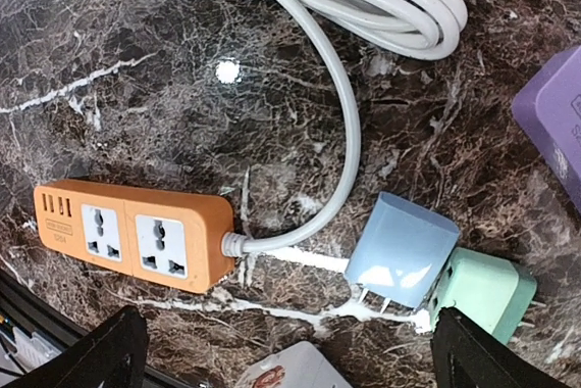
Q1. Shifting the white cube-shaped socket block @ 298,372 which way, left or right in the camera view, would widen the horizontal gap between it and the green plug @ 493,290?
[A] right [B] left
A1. B

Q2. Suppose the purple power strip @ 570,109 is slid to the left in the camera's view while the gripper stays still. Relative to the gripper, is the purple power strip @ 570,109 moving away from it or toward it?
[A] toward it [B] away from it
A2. A

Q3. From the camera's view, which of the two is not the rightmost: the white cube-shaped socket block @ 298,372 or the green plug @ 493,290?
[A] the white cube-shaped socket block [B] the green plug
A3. A

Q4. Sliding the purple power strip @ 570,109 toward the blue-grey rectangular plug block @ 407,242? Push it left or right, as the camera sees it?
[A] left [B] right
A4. A

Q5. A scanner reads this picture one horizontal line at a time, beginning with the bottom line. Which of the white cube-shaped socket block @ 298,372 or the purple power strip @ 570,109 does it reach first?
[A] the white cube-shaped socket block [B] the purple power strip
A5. A

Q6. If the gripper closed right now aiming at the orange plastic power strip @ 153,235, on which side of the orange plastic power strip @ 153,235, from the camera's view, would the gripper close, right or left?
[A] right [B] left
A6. A

